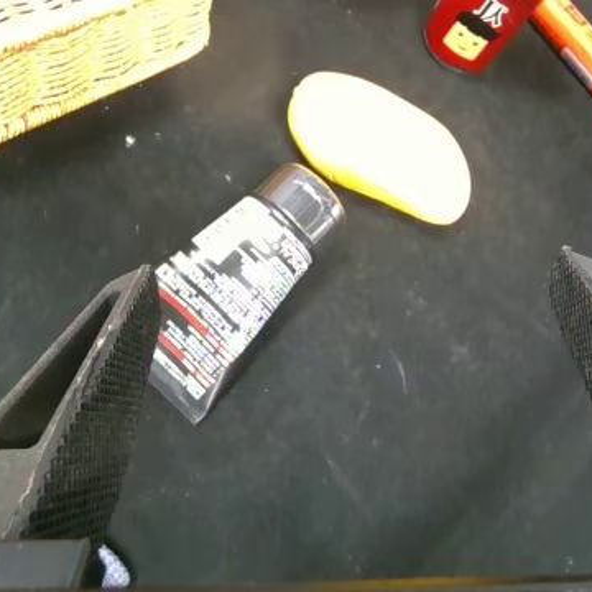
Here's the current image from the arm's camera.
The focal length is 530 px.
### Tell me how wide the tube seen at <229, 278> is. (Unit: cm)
5.1 cm

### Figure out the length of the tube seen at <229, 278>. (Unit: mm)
131 mm

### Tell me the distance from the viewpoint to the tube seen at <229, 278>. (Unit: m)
0.258 m

